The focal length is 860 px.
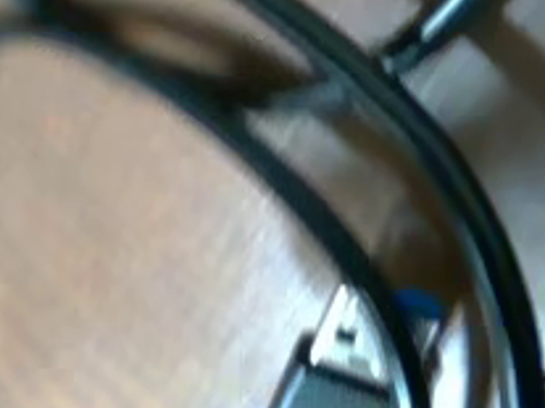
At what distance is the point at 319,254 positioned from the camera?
0.109 metres

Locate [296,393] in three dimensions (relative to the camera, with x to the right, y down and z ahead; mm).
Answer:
(3, 25, 115)

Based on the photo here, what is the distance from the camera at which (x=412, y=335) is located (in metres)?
0.102

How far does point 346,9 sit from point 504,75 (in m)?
0.020

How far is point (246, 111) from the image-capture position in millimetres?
110

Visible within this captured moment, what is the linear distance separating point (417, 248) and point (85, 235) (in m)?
0.063

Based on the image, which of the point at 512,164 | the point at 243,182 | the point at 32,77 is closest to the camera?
the point at 512,164

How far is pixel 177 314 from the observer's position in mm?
130

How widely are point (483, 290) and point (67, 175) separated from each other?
0.075 metres

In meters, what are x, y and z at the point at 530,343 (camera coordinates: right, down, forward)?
(0.026, 0.014, 0.089)

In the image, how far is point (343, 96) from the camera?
9.9 cm

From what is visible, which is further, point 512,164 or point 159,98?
point 159,98

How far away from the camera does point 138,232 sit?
0.131 metres

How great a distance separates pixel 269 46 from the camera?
10.4 cm

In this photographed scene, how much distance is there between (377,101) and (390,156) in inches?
0.41

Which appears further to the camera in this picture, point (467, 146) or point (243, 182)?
point (243, 182)

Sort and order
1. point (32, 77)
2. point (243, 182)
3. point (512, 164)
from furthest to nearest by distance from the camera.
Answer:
1. point (32, 77)
2. point (243, 182)
3. point (512, 164)

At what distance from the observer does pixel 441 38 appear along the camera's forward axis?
88mm

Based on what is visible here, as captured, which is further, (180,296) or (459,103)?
(180,296)

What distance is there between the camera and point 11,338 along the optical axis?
0.542 ft

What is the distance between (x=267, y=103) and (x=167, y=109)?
0.018m

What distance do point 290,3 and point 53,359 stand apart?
91 mm

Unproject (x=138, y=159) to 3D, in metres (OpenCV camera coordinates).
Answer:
(-0.020, -0.007, 0.126)
